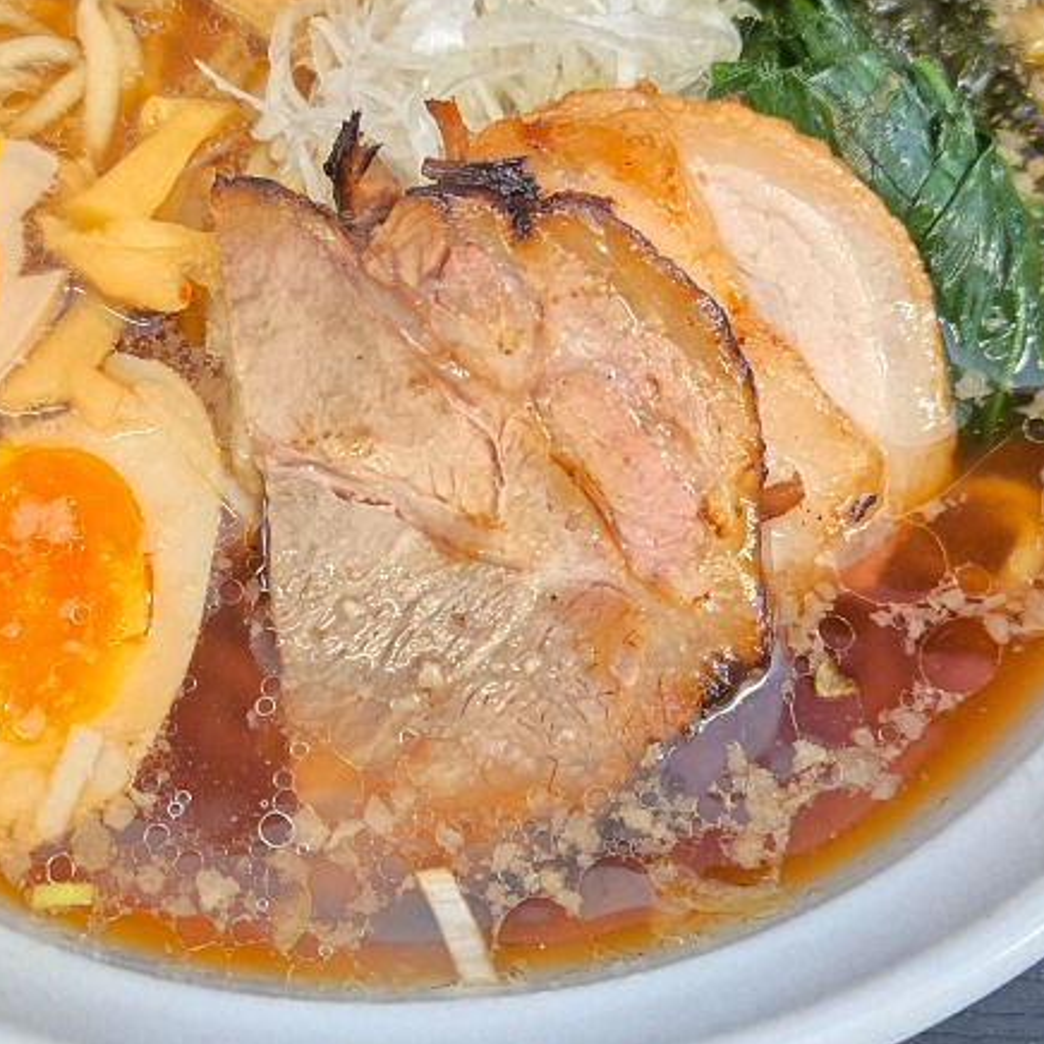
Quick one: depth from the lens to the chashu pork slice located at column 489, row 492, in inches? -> The chashu pork slice located at column 489, row 492 lies at roughly 9.7 inches from the camera.
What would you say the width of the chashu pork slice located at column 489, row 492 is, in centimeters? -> The chashu pork slice located at column 489, row 492 has a width of 6.0 centimeters.
